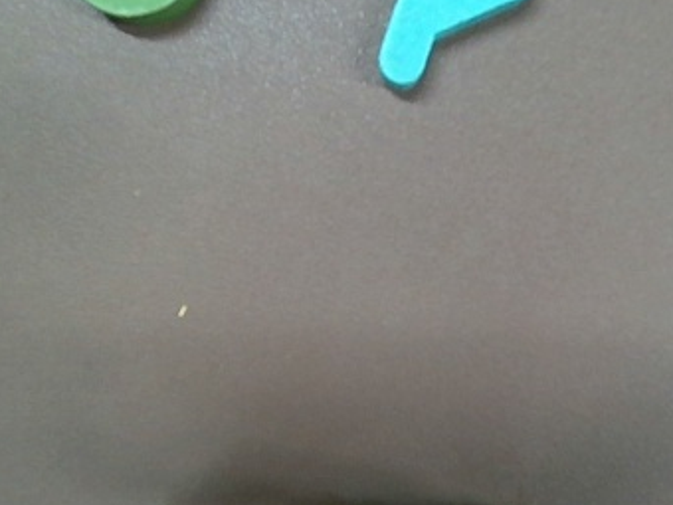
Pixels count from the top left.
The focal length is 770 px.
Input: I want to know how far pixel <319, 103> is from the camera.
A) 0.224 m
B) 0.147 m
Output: B)
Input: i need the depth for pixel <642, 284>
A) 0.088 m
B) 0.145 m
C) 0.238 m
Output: B)
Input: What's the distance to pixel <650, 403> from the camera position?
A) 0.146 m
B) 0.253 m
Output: A)
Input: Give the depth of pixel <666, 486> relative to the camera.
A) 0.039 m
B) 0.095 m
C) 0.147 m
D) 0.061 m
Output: C)
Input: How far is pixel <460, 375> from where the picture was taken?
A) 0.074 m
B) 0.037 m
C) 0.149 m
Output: C)
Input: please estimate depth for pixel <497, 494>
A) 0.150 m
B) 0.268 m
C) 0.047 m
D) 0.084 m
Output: A)
